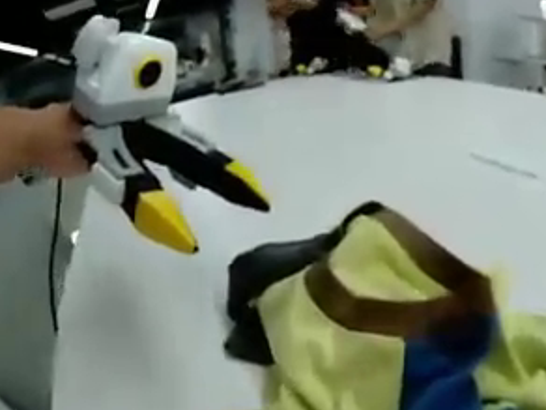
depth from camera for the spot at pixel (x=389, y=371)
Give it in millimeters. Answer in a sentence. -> The spot at pixel (x=389, y=371) sits 169 millimeters from the camera.
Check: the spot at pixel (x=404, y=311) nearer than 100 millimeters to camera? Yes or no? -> no
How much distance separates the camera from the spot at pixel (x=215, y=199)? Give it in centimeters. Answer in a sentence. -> The depth of the spot at pixel (x=215, y=199) is 54.9 centimeters.
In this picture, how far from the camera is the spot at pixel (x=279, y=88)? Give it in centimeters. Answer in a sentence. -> Relative to the camera, the spot at pixel (x=279, y=88) sits at a depth of 151.7 centimeters.
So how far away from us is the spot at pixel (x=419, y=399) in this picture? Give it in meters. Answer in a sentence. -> From the viewpoint of this photo, the spot at pixel (x=419, y=399) is 0.139 meters away.
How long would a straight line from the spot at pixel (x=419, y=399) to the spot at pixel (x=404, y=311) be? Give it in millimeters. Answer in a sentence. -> The spot at pixel (x=419, y=399) and the spot at pixel (x=404, y=311) sit about 53 millimeters from each other.
